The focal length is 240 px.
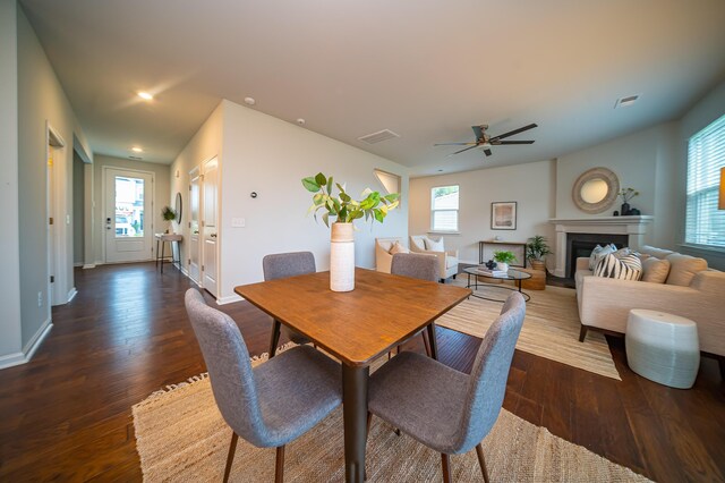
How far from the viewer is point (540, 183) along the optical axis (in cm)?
560

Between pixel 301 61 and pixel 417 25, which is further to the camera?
pixel 301 61

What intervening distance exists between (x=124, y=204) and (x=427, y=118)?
24.0 ft

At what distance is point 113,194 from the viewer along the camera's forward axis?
5.87 m

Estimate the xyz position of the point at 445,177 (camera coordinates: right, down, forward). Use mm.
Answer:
(2399, -1844, 7008)

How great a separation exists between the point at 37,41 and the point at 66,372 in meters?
2.83

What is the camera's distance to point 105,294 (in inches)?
137

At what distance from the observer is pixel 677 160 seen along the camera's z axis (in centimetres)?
370

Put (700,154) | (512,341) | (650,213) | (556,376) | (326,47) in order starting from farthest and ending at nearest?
(650,213) → (700,154) → (326,47) → (556,376) → (512,341)

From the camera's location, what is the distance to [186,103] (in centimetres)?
319

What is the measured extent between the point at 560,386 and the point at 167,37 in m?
4.06

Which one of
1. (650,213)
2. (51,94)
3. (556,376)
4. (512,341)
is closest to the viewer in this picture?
(512,341)

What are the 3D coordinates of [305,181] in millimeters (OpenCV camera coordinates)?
(-313, -326, 1332)

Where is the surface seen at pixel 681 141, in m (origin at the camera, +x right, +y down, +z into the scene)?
(4.72, -1.48, 3.60)

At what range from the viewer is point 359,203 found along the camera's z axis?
4.42ft

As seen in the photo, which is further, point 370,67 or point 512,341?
point 370,67

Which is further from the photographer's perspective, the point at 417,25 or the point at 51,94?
the point at 51,94

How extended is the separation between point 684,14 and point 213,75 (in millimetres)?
4019

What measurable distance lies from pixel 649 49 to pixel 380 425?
146 inches

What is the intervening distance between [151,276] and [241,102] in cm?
386

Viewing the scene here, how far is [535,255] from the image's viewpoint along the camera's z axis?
5527 millimetres

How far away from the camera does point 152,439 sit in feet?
3.94

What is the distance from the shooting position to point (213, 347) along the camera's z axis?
0.69 m
